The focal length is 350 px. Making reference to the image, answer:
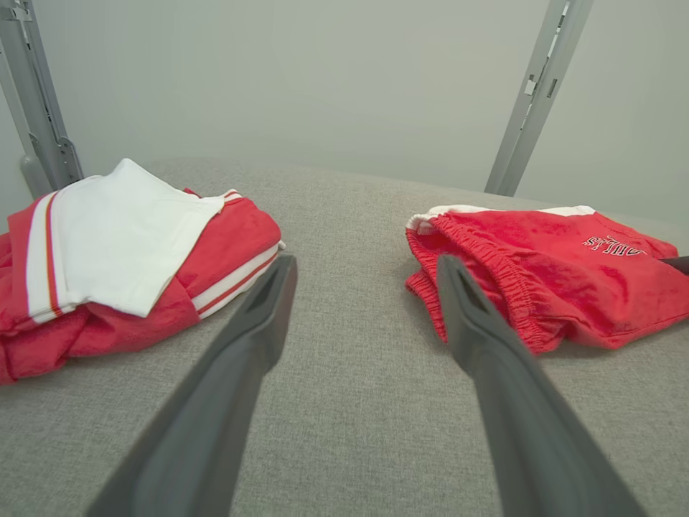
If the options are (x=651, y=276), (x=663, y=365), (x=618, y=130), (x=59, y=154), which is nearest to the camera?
(x=663, y=365)

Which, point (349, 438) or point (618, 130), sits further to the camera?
point (618, 130)

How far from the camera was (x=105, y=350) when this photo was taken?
20.3 centimetres

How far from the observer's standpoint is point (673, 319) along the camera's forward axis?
0.266 m

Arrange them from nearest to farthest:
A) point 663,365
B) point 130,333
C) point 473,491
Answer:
point 473,491 → point 130,333 → point 663,365

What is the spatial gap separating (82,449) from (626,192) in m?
1.014

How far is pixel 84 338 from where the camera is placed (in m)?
0.202

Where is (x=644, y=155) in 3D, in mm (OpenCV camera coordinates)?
(655, -225, 718)

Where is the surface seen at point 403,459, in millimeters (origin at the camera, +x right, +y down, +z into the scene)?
(33, 110, 192)

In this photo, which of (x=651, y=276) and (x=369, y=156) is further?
(x=369, y=156)

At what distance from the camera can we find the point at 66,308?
194mm

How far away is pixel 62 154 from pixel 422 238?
2.952ft

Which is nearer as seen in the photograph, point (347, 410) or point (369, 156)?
point (347, 410)

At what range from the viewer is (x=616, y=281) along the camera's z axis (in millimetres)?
273

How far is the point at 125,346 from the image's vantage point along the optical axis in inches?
8.29

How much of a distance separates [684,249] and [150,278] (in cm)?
58.1

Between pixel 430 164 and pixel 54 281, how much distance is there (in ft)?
2.342

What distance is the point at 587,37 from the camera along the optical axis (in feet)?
2.006

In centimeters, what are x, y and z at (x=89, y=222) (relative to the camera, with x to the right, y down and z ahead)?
(-16.7, -2.3, 23.0)

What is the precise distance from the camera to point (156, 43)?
26.58 inches

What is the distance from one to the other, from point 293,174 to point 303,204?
0.097 meters

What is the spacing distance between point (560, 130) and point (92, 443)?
2.863 ft

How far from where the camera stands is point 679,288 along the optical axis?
277mm
